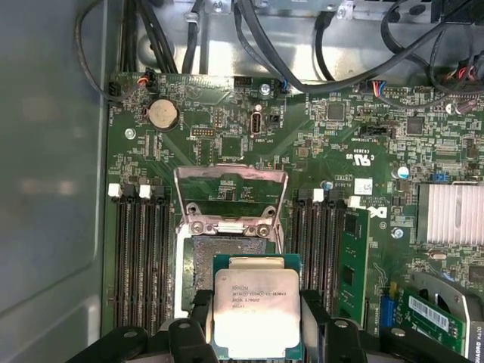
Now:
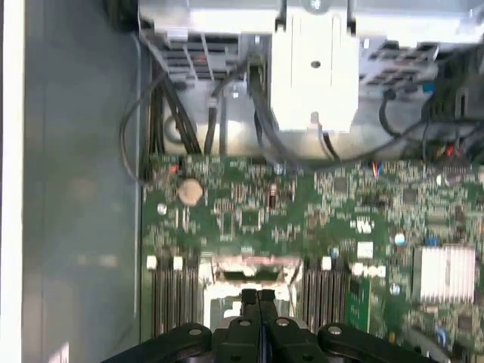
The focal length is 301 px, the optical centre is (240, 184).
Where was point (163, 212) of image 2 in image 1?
[131, 137]
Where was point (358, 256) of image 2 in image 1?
[355, 192]
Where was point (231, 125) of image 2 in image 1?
[213, 45]
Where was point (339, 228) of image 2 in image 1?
[334, 159]
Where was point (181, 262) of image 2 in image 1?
[148, 190]
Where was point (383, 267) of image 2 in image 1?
[384, 207]
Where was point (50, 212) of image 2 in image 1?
out of view
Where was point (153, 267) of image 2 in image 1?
[117, 196]
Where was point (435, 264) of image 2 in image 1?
[444, 204]
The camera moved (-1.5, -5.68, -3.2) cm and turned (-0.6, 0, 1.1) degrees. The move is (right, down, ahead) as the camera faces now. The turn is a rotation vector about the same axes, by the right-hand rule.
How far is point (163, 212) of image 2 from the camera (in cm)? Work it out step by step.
In image 1: (131, 137)
Lens distortion: small
With the camera's turn undone = (131, 137) rotated by (0.6, 0, -1.1) degrees = (130, 136)
Disparity in y = 136 - 212 = -76 px
Pixels from centre = 136 - 184 = -48 px
Depth = (focal length × move down - pixels from centre × move ahead) / disparity = (301 × (-5.68) - (-48) × (-3.2)) / (-76) = (-1709.68 - 153.6) / (-76) = -1863.28 / (-76) = 24.5 cm
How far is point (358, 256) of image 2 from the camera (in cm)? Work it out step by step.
In image 1: (355, 192)
Lens distortion: small
With the camera's turn undone = (355, 192) rotated by (0.6, 0, -1.1) degrees = (355, 187)
Disparity in y = 187 - 256 = -69 px
Pixels from centre = 187 - 184 = 3 px
Depth = (focal length × move down - pixels from centre × move ahead) / disparity = (301 × (-5.68) - 3 × (-3.2)) / (-69) = (-1709.68 - (-9.6)) / (-69) = -1700.08 / (-69) = 24.6 cm
